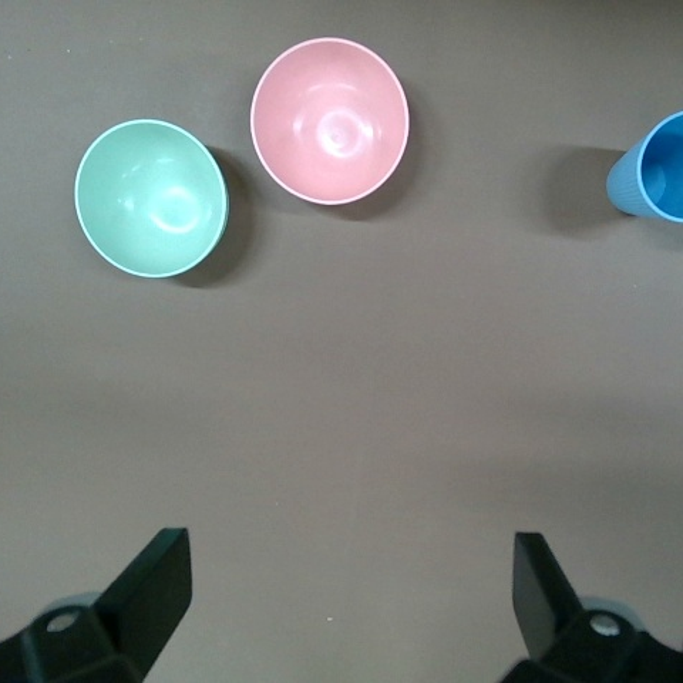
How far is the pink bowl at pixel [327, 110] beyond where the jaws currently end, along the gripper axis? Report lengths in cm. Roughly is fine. About 37cm, forward only.
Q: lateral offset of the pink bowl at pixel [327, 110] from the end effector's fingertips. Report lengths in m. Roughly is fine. Roughly 0.05m left.
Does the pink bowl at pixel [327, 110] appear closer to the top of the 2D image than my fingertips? Yes.
